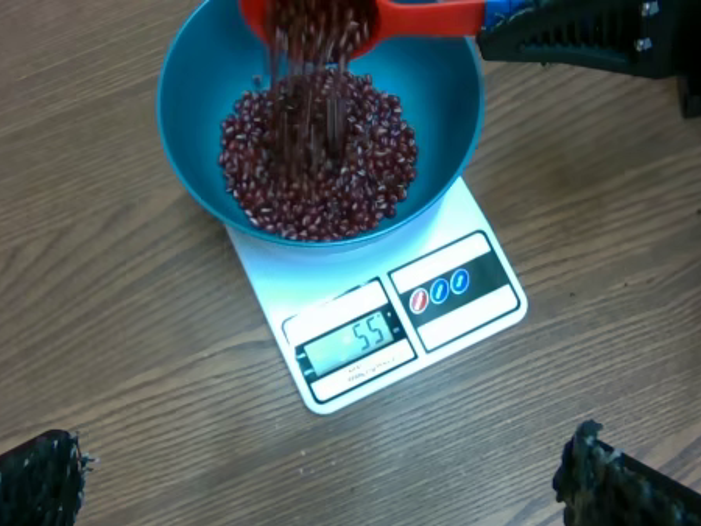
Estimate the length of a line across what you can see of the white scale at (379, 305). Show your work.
Actual size ≈ 15.3 cm
Edge pixels: (270, 325), (490, 225)
Apparent size = √((490 − 270)² + (325 − 225)²) = 242 px
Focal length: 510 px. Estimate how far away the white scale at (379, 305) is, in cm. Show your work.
Depth = focal length × actual size ÷ apparent size = 510 × 15.3 ÷ 242 = 32.2 cm
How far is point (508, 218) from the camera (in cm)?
34.5
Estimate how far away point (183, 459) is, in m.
0.314
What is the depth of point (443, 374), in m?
0.322
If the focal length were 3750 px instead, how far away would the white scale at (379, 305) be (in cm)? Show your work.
Depth = focal length × actual size ÷ apparent size = 3750 × 15.3 ÷ 242 = 237.1 cm
